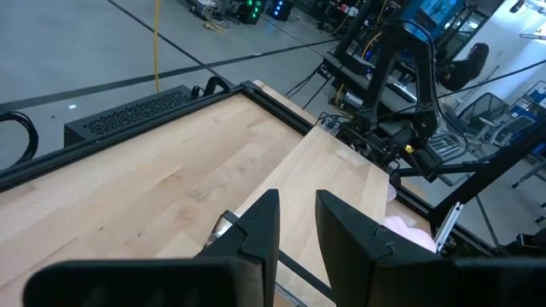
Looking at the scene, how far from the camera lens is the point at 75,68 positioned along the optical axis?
2.007m

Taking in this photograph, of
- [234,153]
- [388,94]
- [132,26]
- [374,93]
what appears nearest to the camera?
[234,153]

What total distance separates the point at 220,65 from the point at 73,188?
3027 mm

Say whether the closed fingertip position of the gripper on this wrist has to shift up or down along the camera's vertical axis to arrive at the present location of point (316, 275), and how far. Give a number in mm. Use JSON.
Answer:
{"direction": "down", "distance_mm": 121}

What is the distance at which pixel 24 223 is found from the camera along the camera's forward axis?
351 millimetres

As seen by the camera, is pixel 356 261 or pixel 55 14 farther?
pixel 55 14

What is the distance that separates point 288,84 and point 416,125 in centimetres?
314.0

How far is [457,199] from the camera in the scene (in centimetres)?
78.8

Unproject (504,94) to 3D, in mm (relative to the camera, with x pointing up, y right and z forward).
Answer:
(895, 3320, 3948)

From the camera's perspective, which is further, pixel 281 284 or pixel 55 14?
pixel 55 14

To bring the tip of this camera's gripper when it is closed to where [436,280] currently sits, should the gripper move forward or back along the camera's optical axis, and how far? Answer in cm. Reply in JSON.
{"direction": "back", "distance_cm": 6.9}

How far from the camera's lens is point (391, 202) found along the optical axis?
800mm

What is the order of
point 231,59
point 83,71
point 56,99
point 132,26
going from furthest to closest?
point 231,59, point 132,26, point 83,71, point 56,99

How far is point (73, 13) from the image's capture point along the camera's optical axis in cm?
255.1

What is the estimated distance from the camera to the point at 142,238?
40.7cm

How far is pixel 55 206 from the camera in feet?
1.255

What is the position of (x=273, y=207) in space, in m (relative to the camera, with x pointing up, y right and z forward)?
(-0.016, -0.001, 0.088)

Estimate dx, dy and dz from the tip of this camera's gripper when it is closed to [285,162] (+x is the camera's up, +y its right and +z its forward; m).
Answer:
(0.008, 0.007, 0.347)

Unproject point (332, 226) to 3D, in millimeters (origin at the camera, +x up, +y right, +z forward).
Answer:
(-22, 17, 84)

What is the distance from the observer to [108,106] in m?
1.876

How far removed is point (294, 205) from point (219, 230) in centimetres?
12.9

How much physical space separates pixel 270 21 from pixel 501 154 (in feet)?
18.247

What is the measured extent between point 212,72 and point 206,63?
16.8 centimetres

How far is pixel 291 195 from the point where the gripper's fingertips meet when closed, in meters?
0.295

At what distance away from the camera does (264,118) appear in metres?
0.854

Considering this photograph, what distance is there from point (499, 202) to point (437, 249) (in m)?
3.749

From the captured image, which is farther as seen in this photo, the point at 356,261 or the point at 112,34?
the point at 112,34
